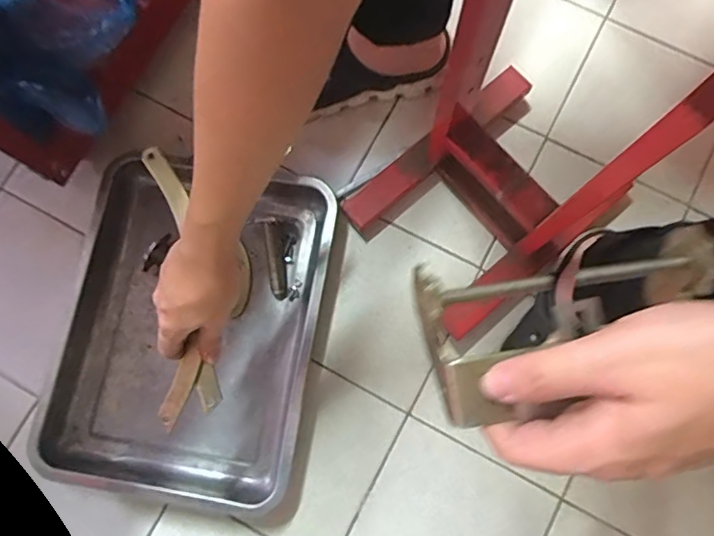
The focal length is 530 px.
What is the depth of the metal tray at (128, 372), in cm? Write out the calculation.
Edges: (282, 172), (217, 511)
True size ≈ 41.2 cm
Size in the image = √((282 - 217)² + (511 - 172)²) = 345 px
Distance from the camera = focal length × true size / size in the image = 530 × 41.2 / 345 = 63.3 cm
